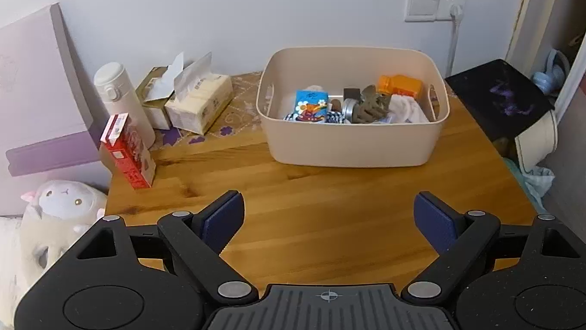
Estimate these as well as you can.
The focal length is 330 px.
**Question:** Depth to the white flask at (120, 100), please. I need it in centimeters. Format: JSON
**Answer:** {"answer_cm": 47.3}

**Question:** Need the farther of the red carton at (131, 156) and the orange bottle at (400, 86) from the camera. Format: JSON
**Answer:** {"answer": "orange bottle"}

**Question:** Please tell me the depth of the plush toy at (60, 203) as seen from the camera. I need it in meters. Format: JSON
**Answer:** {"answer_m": 0.508}

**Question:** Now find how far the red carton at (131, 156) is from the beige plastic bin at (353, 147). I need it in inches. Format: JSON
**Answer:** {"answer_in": 14.0}

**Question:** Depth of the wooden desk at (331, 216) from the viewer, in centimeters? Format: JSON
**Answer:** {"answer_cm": 47.5}

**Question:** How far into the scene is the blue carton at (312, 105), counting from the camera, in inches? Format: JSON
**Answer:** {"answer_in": 19.0}

